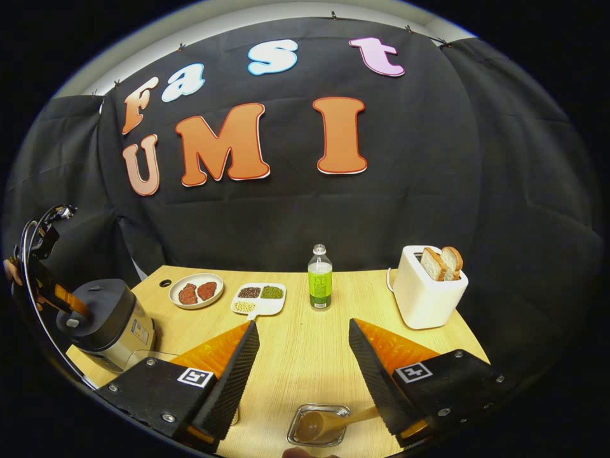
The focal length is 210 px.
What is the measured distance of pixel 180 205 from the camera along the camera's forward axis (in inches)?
28.59

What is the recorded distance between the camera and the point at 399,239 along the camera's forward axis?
0.697 metres

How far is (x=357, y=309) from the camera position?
0.506 metres

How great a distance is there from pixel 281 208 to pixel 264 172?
0.153m

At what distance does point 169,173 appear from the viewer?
2.205 feet

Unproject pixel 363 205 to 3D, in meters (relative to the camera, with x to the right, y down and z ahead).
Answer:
(0.200, -0.090, 0.670)

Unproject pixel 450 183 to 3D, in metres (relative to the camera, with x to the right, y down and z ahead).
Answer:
(0.537, -0.194, 0.597)

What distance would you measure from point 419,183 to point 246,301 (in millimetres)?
720

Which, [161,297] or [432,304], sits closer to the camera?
[432,304]

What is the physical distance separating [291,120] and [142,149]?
69.2cm

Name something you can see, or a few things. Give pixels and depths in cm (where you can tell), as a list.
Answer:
- table (304, 356): 35.9 cm
- chopstick holder (318, 439)

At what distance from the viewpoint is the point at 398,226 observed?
0.681 m

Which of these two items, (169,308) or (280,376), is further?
(169,308)

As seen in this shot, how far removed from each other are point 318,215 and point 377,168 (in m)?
0.273

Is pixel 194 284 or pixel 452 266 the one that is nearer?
pixel 452 266

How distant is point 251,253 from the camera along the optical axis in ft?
2.544

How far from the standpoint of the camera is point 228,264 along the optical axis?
80.7cm

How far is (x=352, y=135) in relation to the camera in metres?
0.589
